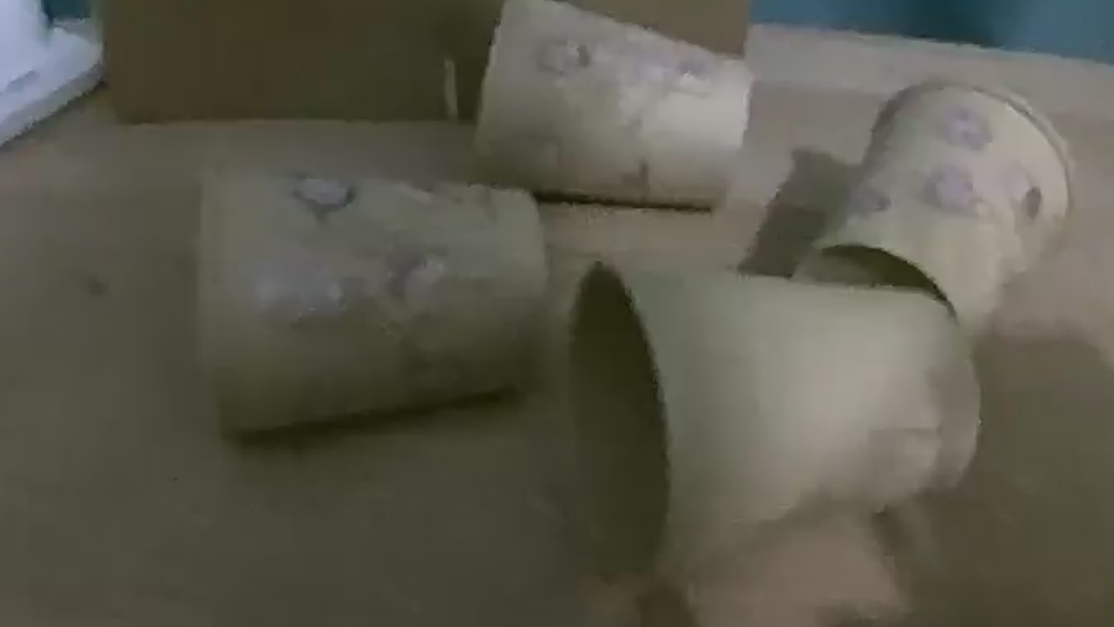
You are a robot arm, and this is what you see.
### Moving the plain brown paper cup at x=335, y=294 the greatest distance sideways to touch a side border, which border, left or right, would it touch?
right

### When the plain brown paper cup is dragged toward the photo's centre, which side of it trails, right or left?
left

